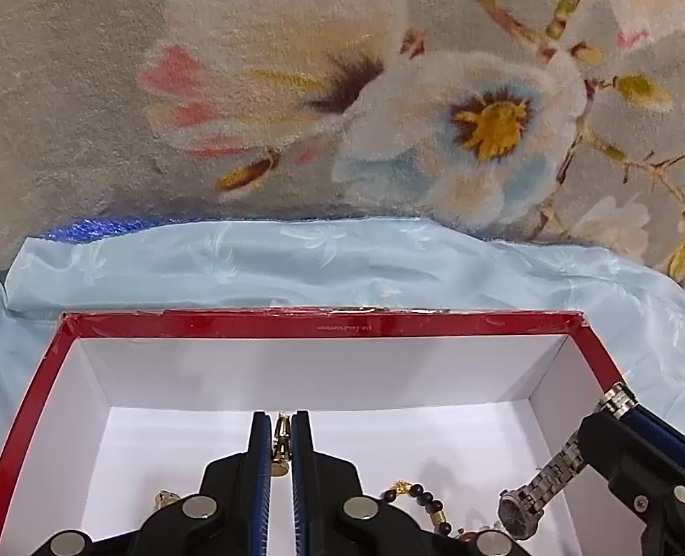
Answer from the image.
Query: Give me the depth of the point at (118, 56).
Result: approximately 226 millimetres
Query: Which is nearer in depth, the point at (628, 437) or the red box at pixel (315, 324)?
Result: the point at (628, 437)
Query: distance from the point at (244, 443) to the red box at pixel (315, 324)?
Result: approximately 96 millimetres
Query: Tell me the distance between the point at (414, 395) and the point at (357, 554).
Result: approximately 221 millimetres
Query: what depth is the point at (297, 314) at
Result: approximately 229 millimetres
Query: Find the distance between the point at (481, 118) and the camera.
Result: approximately 307 millimetres
Query: Compute the depth of the point at (244, 443) in camera coordinates.
Result: approximately 255 millimetres
Query: Who's closer to the camera, the point at (414, 395) or the point at (357, 554)?
Result: the point at (357, 554)
